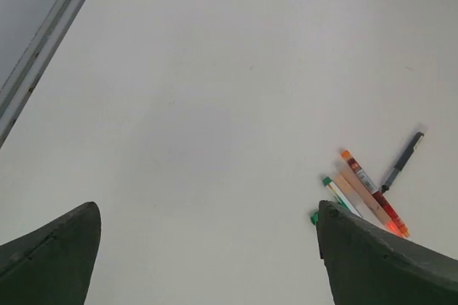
gripper to the red pen at (347, 155): go left or go right?
right
How far off are the gripper fingertips from the black pen at (417, 137) in mm? Roughly is fine.
397
How far does the TCP still need to travel forward to reach the level of the red pen at (347, 155) in mm? Roughly is fine.
202
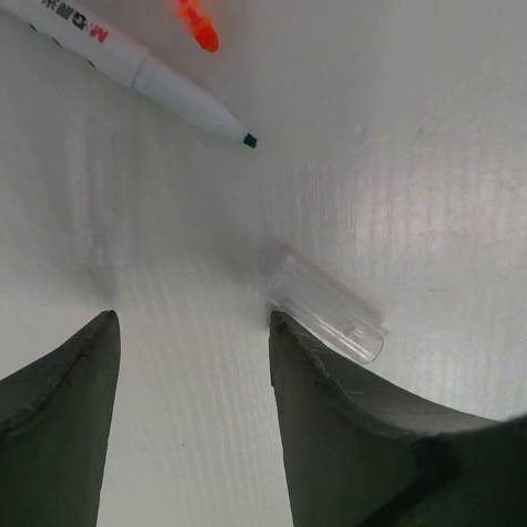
How far off are the gripper fingertips from the white pen in mm? Roughly is fine.
74
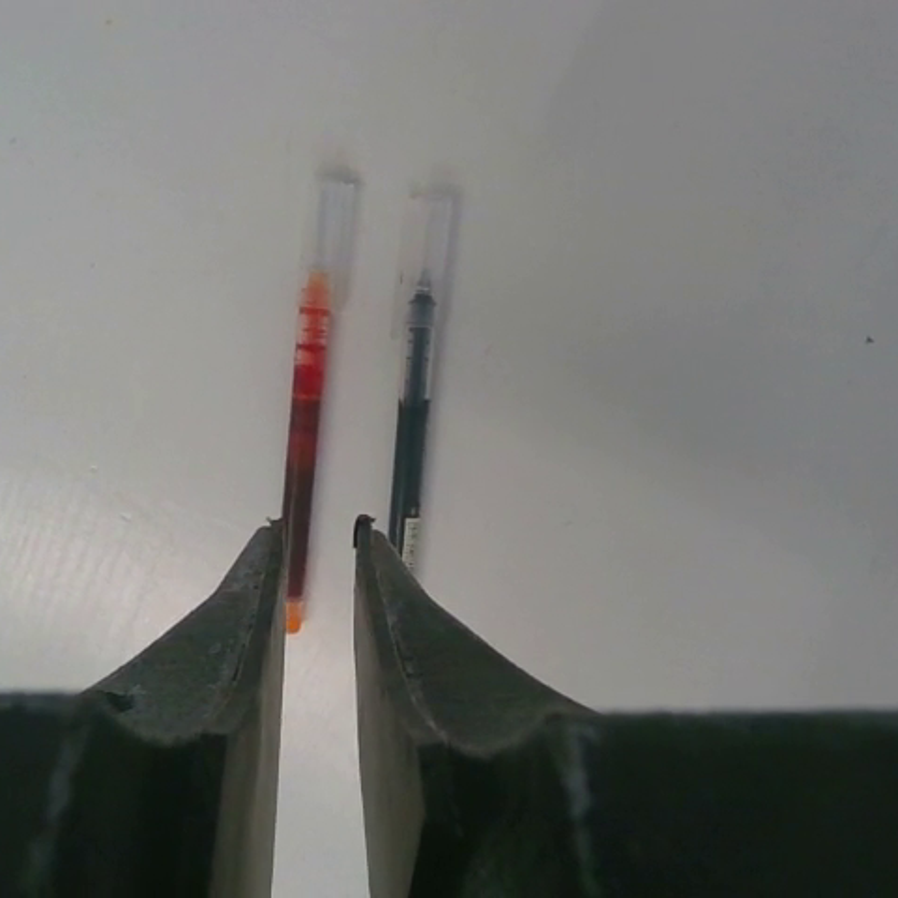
How far off are the gripper fingertips from the red pen at (337, 188) in mm? Roughly is fine.
144
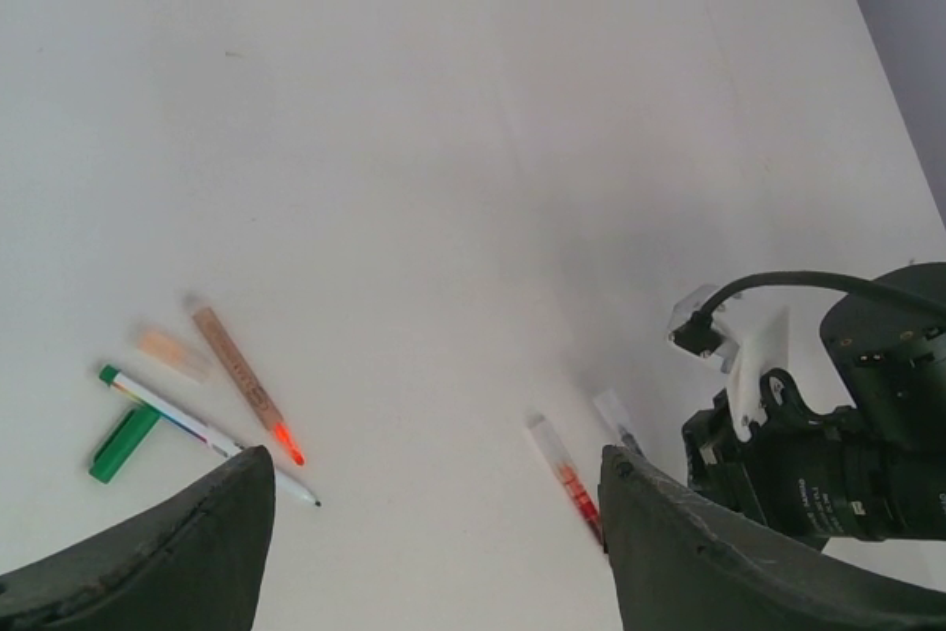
How far off are the gripper fingertips from the orange highlighter at (232, 362) in mm? Roughly is fine.
253
